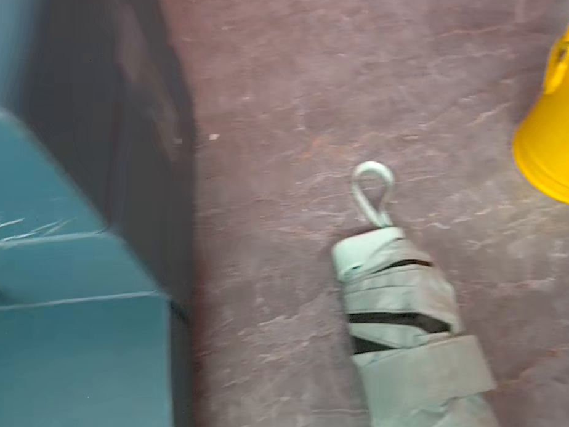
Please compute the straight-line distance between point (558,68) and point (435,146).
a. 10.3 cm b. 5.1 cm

a

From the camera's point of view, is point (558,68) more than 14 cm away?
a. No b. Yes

b

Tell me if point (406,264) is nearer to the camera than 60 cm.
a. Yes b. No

a

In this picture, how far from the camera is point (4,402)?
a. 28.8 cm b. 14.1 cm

a

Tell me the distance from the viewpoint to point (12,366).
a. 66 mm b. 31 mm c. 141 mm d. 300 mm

d

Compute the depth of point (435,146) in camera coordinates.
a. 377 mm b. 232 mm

a

